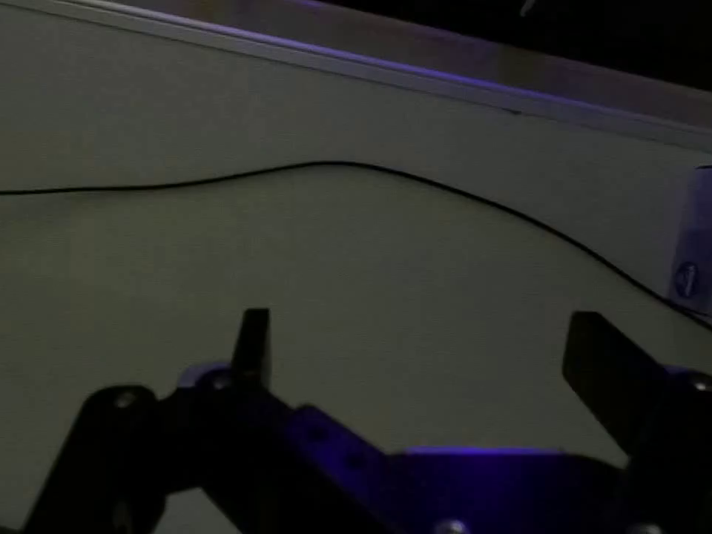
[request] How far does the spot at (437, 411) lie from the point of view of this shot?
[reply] It's roughly 19.7 in from the lens.
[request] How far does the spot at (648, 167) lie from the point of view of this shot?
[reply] It's roughly 18.7 in from the lens.
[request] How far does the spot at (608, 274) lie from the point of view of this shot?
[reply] It's roughly 19.2 in from the lens.
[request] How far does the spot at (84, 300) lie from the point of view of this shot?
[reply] It's roughly 18.4 in from the lens.
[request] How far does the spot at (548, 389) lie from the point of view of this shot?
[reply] It's roughly 19.8 in from the lens.
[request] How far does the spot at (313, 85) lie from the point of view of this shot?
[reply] It's roughly 17.7 in from the lens.
